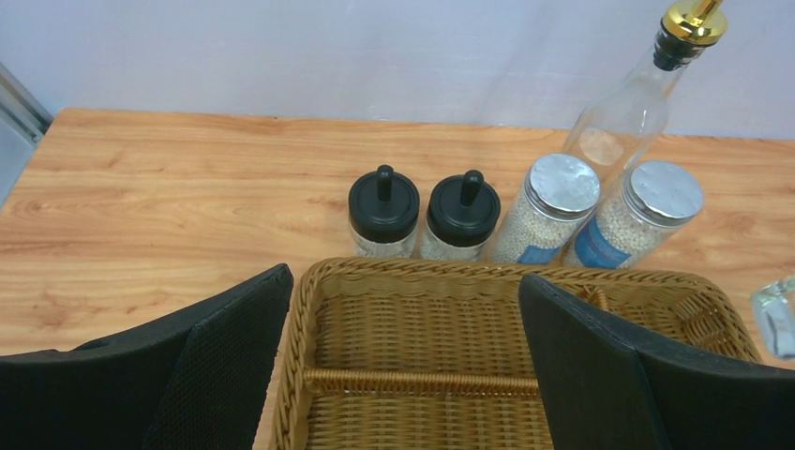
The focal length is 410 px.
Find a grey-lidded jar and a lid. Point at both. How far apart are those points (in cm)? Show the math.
Grey-lidded jar: at (556, 201), depth ≈ 30.5 cm
Lid: at (382, 196), depth ≈ 33.4 cm
Difference in the image plane ≈ 13.3 cm
Depth difference = 33.4 − 30.5 = 2.9 cm
Distance = √(difference in the image plane² + depth difference²) = √(13.3² + 2.9²) = 13.6 cm
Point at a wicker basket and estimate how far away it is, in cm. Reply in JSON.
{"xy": [407, 377], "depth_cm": 31.9}
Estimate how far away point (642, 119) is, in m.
0.288
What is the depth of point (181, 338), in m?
0.083
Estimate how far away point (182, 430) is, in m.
0.078
